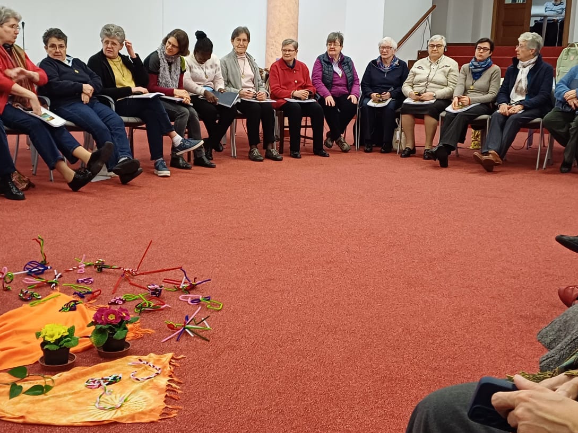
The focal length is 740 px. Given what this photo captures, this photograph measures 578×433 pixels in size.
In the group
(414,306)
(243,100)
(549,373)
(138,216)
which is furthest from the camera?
(243,100)

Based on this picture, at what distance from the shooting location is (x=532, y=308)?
10.1ft

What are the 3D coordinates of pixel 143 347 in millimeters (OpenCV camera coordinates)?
(-505, 455, 2573)

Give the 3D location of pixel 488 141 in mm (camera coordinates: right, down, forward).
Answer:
(1892, -714, 7082)

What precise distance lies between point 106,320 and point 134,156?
4.71 metres

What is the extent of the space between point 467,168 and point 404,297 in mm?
4119

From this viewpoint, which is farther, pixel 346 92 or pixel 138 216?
pixel 346 92

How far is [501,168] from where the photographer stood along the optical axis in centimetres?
708

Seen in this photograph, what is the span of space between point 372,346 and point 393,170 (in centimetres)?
432

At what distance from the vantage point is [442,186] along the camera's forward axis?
5964 mm

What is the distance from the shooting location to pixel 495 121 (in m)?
7.08

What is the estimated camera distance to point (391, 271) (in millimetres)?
3567

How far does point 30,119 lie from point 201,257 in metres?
2.26

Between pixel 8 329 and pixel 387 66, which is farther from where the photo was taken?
pixel 387 66

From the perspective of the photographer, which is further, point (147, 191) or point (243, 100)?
point (243, 100)

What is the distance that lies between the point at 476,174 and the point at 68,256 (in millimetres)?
4171

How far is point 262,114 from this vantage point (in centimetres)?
740

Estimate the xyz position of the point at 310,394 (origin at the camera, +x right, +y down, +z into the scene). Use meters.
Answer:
(0.06, 0.54, 2.28)

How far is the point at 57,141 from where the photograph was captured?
17.8 ft

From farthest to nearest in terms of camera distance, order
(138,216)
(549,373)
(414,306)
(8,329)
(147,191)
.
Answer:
1. (147,191)
2. (138,216)
3. (414,306)
4. (8,329)
5. (549,373)

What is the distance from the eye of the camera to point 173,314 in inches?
114

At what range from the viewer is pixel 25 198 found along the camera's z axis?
490 centimetres

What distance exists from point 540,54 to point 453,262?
4458 mm
